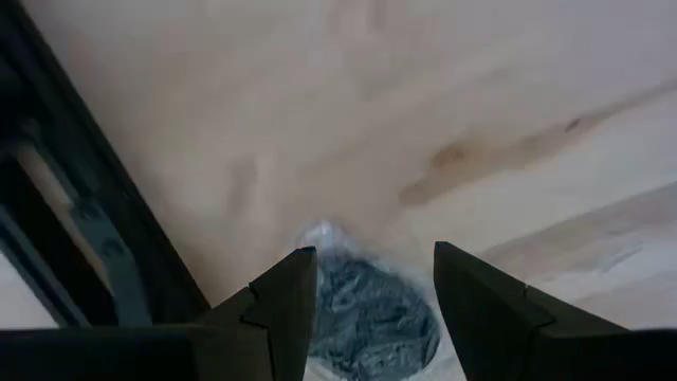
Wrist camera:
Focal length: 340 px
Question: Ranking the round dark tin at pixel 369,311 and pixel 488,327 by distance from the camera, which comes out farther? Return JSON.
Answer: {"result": "round dark tin at pixel 369,311"}

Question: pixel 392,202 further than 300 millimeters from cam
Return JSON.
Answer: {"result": false}

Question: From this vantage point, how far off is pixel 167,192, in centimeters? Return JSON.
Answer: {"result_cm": 18.9}

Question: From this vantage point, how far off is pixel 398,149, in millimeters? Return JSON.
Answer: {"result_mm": 171}

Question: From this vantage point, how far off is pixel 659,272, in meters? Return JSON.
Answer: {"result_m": 0.179}

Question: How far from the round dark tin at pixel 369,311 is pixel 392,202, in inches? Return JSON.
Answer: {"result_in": 2.6}

